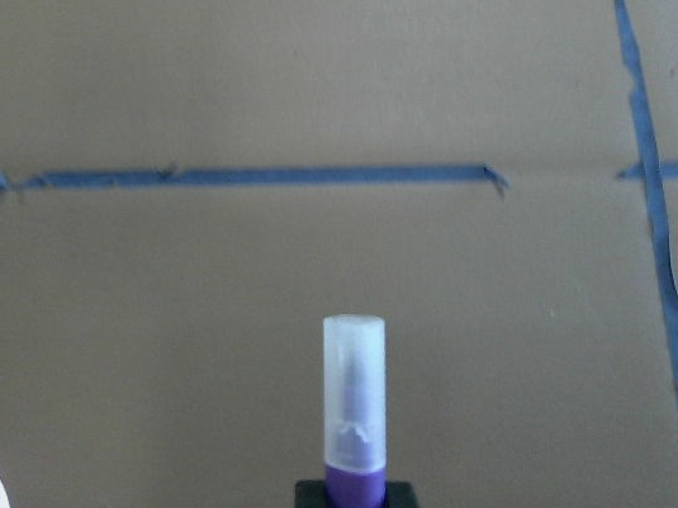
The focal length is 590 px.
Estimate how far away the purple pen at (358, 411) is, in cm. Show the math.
True size ≈ 1.5 cm
Endpoints: (323, 411), (385, 411)
Size in the image = 385 - 323 = 62 px
Distance = focal length * true size / size in the image = 590 * 1.5 / 62 = 14.3 cm
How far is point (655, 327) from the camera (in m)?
0.30
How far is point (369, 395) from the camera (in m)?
0.14
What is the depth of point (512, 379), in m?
0.30
